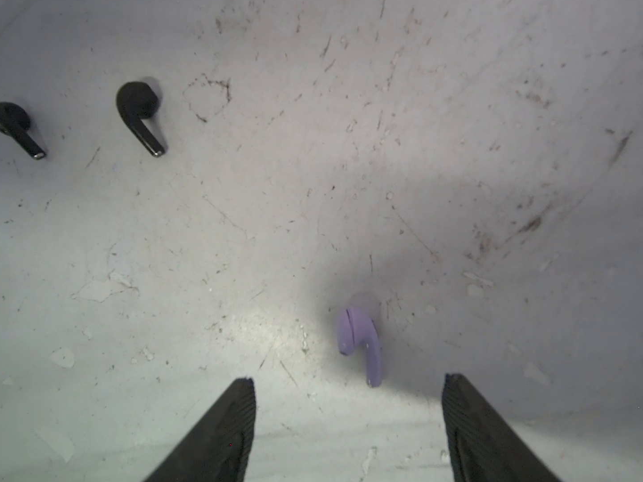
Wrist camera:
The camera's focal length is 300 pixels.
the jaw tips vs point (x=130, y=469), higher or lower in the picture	higher
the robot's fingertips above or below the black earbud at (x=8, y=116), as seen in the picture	below
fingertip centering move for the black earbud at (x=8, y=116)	0.172 m left / 0.063 m up
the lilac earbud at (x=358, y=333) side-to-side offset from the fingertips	0.006 m right
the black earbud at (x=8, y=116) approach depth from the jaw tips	0.100 m
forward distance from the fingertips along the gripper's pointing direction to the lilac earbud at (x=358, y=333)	0.028 m
